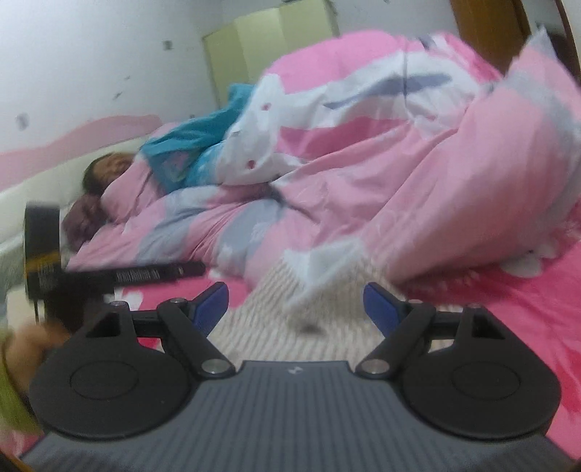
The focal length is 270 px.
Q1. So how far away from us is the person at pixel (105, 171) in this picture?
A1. The person at pixel (105, 171) sits about 856 millimeters away.

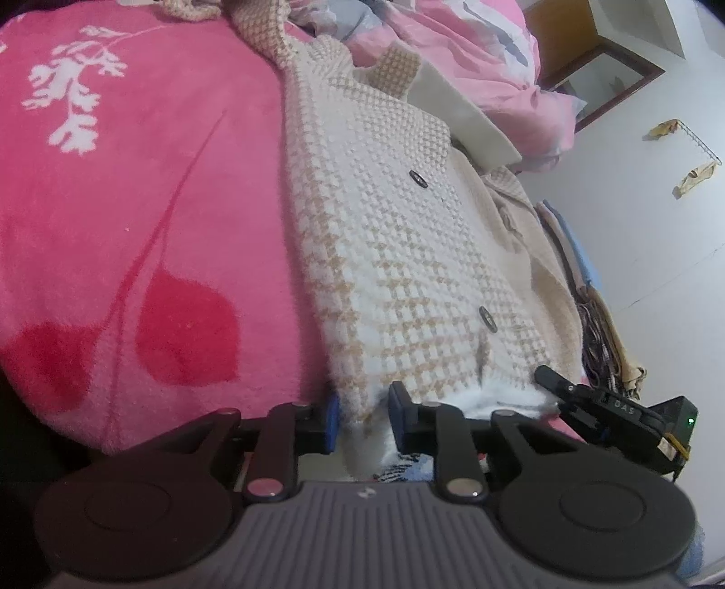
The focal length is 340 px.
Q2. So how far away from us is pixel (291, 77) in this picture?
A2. Pixel (291, 77) sits about 287 millimeters away.

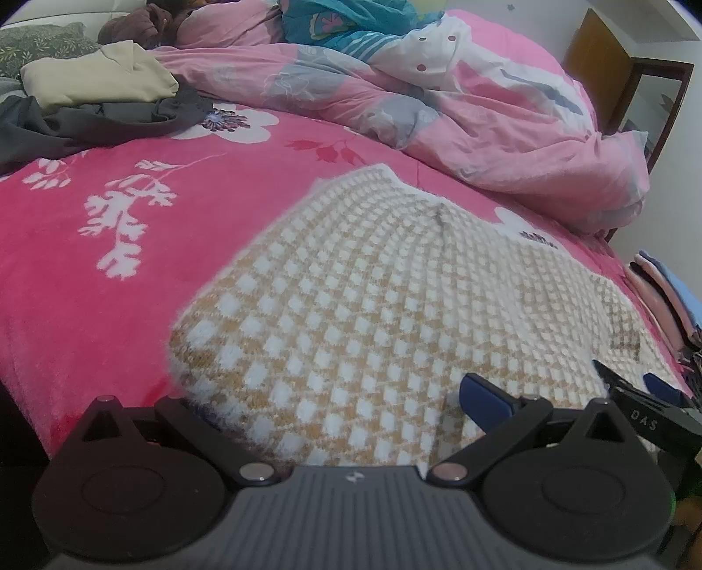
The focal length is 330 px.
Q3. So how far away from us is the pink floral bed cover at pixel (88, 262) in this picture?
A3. The pink floral bed cover at pixel (88, 262) sits about 149 millimeters away.

